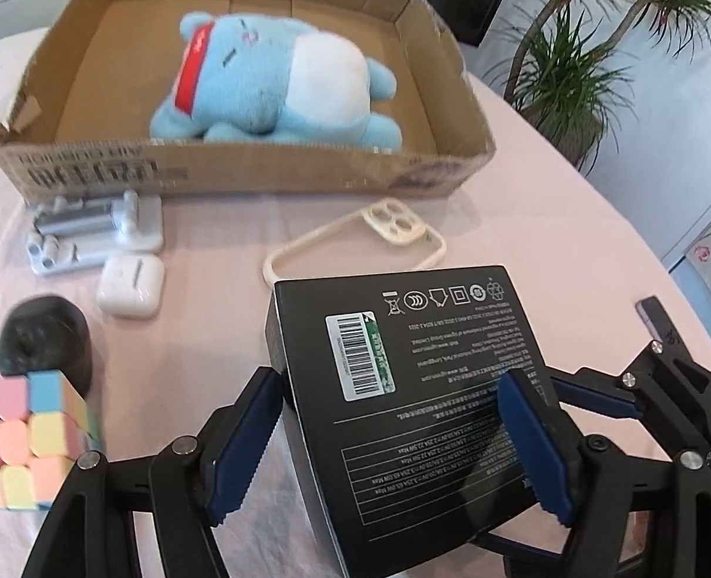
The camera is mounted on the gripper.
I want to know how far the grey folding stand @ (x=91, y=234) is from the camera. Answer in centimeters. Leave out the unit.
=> 17.6
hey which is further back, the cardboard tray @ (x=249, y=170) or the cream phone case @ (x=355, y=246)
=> cream phone case
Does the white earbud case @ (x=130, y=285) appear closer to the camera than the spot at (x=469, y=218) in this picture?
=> yes
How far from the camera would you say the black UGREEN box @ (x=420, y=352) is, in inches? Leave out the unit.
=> 4.8
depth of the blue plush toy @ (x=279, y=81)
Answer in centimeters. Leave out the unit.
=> 20.9
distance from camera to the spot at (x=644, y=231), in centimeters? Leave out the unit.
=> 123.5
